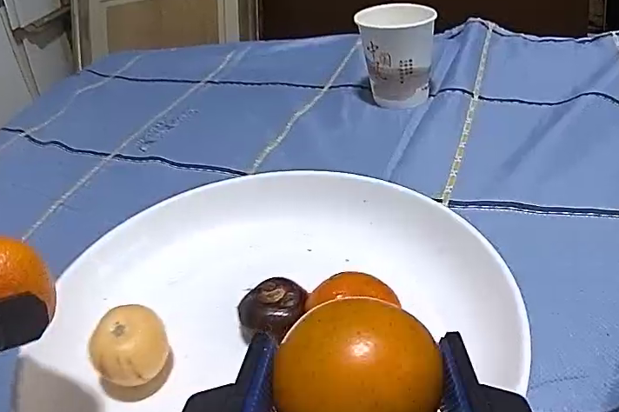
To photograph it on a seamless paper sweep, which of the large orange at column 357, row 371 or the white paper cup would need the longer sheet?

the white paper cup

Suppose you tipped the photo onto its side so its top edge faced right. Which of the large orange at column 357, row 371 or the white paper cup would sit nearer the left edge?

the large orange

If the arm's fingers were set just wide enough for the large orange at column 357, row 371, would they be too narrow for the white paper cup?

yes

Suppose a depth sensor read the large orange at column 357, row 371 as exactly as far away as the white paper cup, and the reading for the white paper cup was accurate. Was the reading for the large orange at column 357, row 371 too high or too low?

too high

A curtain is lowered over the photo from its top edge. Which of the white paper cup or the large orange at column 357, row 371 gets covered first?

the white paper cup

